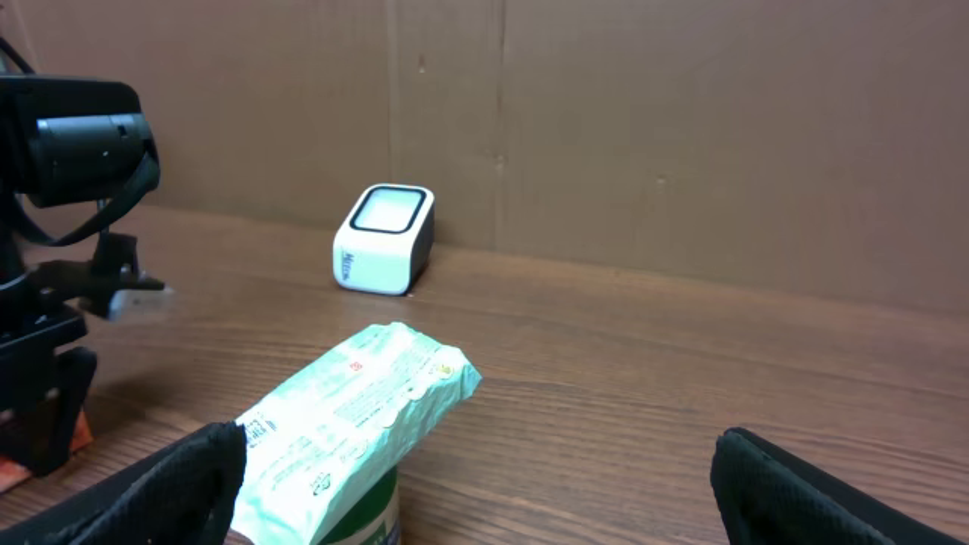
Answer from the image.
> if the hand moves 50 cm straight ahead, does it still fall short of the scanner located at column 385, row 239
no
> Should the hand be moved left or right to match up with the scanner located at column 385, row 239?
left
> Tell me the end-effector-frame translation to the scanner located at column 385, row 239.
10.3 cm left, 11.4 cm down and 41.1 cm forward
